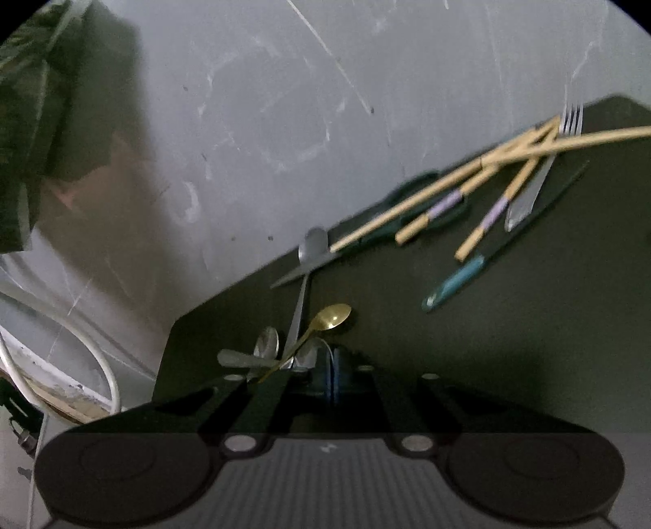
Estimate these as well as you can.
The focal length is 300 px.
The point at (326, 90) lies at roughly 21 cm from the camera.
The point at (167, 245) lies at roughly 31 cm from the camera.
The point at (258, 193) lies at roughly 28 cm from the camera.
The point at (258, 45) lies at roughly 18 cm from the camera.
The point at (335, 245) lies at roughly 26 cm from the camera.
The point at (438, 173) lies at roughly 25 cm from the camera.
